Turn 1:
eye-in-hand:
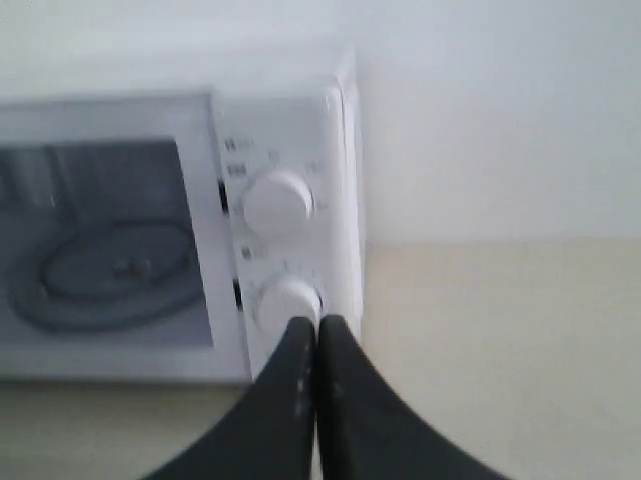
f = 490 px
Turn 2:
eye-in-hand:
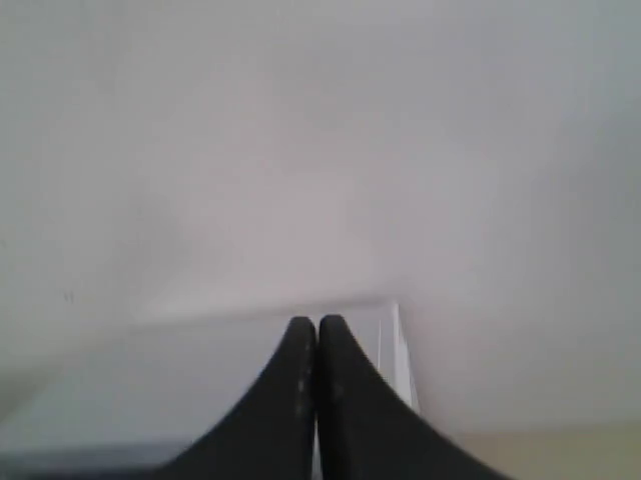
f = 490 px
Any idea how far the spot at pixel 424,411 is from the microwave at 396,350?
Around 232 mm, point to point.
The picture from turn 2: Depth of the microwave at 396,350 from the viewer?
Looks like 500 mm.
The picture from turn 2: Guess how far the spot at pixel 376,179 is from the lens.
Roughly 592 mm from the viewpoint.
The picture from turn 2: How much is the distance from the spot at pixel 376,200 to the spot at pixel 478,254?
roughly 140 mm
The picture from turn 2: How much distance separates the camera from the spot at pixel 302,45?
It's roughly 567 mm from the lens.
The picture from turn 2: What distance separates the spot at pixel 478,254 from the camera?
599 mm from the camera.
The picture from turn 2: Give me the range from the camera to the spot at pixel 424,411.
Depth: 680 mm.
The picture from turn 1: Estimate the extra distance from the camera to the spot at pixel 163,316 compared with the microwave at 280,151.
I'd say 160 mm.
